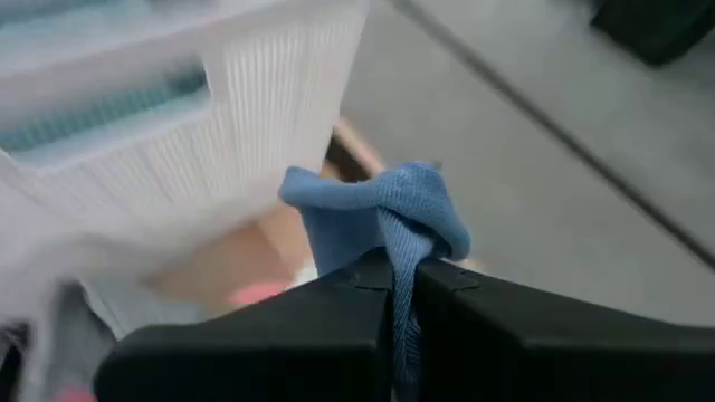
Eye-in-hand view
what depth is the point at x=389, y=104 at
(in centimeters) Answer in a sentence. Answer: The camera depth at the point at x=389, y=104 is 155.1 centimeters.
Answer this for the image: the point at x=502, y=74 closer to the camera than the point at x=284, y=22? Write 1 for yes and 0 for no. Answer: 0
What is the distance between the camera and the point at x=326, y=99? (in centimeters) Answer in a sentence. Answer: The camera sees the point at x=326, y=99 at a depth of 23.6 centimeters.
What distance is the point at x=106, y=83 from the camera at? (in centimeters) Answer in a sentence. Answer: The point at x=106, y=83 lies at roughly 13.2 centimeters from the camera.
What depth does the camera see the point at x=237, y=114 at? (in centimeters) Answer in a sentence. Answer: Looking through the camera, the point at x=237, y=114 is about 19.4 centimeters away.
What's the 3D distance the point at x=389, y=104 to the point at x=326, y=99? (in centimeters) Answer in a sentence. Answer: The point at x=326, y=99 lies at a distance from the point at x=389, y=104 of about 137.1 centimeters.
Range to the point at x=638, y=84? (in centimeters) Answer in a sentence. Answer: The distance from the camera to the point at x=638, y=84 is 186.5 centimeters.
